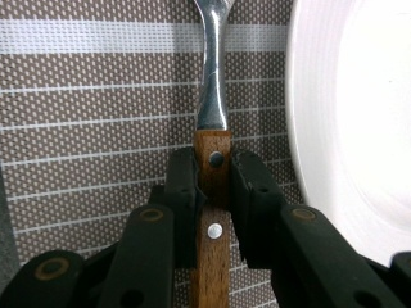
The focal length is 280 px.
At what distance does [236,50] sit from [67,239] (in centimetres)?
10.3

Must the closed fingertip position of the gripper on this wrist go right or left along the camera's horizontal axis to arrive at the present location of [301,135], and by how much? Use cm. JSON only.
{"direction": "right", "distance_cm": 3.0}

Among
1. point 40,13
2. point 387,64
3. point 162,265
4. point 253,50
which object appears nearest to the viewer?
point 162,265

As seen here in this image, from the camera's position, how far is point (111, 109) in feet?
0.340

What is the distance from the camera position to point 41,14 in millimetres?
90

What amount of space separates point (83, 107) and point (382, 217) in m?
0.139

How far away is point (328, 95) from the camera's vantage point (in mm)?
106

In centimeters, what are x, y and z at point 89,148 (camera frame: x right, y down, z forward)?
(-4.4, -0.2, 10.3)

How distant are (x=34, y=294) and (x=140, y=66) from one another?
82 millimetres

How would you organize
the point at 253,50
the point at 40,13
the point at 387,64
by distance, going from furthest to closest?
the point at 387,64 → the point at 253,50 → the point at 40,13

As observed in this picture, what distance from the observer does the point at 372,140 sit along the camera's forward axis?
0.146 meters

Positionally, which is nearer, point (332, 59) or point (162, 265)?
point (162, 265)

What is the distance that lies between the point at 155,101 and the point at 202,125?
0.027 m

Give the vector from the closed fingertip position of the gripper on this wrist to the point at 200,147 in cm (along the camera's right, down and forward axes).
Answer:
(-0.3, -0.9, -2.2)

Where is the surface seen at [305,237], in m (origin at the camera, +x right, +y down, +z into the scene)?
(0.022, 0.018, 0.062)

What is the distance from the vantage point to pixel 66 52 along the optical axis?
0.095 meters

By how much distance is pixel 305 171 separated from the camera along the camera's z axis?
0.099m

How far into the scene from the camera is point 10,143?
94 mm

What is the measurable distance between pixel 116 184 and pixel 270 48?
0.087 metres

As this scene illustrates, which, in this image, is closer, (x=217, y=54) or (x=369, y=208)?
(x=217, y=54)

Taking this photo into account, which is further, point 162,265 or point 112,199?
point 112,199

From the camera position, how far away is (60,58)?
0.095 meters

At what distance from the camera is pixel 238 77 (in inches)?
4.71

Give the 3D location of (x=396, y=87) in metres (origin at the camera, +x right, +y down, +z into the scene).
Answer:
(0.096, -0.034, 0.146)

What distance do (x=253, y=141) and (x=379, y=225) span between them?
0.069 m

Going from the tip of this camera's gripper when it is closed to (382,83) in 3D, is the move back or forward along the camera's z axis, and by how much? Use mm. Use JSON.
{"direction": "forward", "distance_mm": 30}

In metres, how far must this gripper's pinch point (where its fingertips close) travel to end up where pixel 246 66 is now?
0.047
